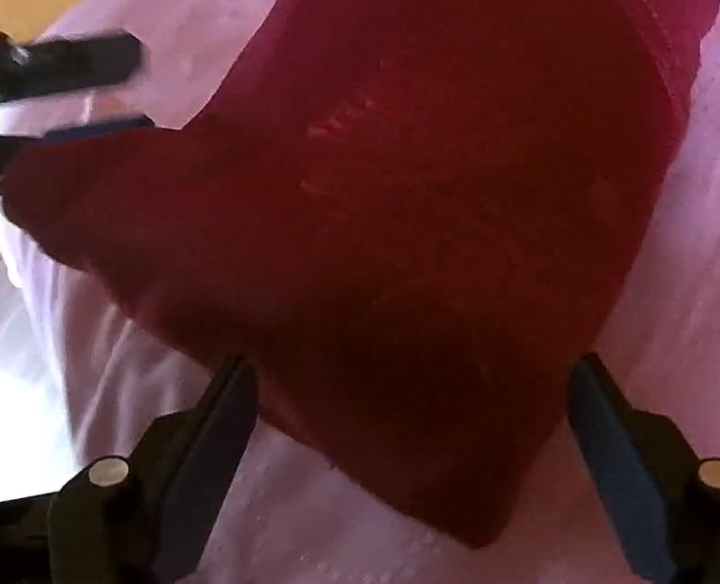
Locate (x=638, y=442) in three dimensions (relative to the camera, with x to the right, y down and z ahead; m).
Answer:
(0.044, 0.025, 0.080)

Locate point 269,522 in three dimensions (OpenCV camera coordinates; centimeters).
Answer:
(-3.4, 8.4, 19.0)

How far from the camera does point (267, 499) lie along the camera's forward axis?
19.5 cm

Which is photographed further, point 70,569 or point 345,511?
point 345,511

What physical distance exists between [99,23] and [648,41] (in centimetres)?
67.1

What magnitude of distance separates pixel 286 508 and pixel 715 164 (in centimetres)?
21.0

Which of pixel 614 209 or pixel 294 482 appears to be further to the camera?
pixel 294 482

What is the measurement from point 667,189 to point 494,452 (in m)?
0.12

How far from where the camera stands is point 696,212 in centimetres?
18.0

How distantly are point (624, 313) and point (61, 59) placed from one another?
20.6cm

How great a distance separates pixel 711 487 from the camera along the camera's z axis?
6.7 centimetres

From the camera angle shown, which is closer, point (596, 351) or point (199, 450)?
point (199, 450)

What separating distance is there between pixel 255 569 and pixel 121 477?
129 millimetres

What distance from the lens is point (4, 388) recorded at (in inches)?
56.16

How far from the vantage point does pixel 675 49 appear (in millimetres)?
168

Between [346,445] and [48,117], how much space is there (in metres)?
0.52

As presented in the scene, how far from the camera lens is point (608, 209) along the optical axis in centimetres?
16.3

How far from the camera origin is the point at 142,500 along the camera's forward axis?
2.97 inches

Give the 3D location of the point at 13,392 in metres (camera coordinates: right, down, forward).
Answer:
(-1.019, 0.323, 1.398)

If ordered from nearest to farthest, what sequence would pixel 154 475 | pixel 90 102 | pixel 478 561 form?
pixel 154 475 < pixel 478 561 < pixel 90 102

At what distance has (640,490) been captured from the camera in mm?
75

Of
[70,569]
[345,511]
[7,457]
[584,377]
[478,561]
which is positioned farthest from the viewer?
[7,457]

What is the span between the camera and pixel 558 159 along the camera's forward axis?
0.551 feet
